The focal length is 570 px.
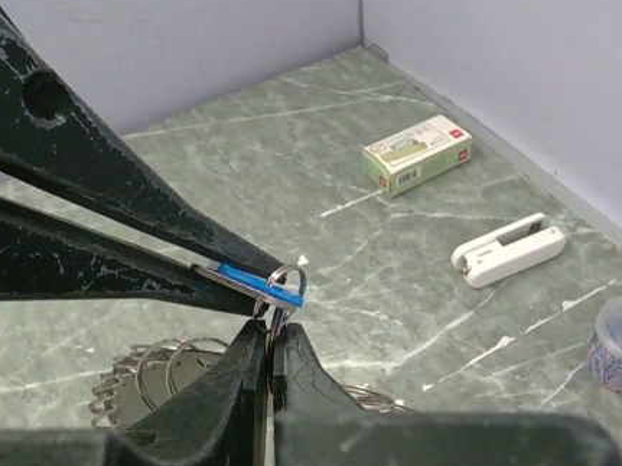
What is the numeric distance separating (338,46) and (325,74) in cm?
9.1

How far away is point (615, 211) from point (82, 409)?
55.2 cm

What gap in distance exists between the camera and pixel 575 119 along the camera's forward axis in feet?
1.945

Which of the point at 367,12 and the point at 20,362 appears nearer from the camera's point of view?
the point at 20,362

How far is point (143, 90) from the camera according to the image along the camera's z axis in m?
0.760

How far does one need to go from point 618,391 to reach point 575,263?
0.137 meters

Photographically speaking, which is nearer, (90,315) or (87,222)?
(90,315)

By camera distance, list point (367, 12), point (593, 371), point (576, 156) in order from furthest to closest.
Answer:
point (367, 12) → point (576, 156) → point (593, 371)

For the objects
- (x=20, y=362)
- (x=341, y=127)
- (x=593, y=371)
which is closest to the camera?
(x=593, y=371)

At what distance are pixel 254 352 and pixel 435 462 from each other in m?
0.085

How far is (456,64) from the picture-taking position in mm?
722

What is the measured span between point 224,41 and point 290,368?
739 mm

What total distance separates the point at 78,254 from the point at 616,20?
539 mm

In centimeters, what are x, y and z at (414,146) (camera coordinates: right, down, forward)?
(11.3, -9.4, 63.1)

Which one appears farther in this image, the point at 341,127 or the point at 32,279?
the point at 341,127

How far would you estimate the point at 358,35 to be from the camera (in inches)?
34.82

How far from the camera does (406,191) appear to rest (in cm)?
63.4

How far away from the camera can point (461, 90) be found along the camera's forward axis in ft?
2.416

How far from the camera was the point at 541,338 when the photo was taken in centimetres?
49.5

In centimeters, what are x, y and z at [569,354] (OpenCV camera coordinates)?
(22.0, 10.4, 48.2)

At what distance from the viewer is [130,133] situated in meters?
0.784

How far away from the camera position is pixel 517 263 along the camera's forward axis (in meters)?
0.531

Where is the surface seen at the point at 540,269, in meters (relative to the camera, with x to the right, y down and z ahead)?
(0.220, 0.035, 0.547)
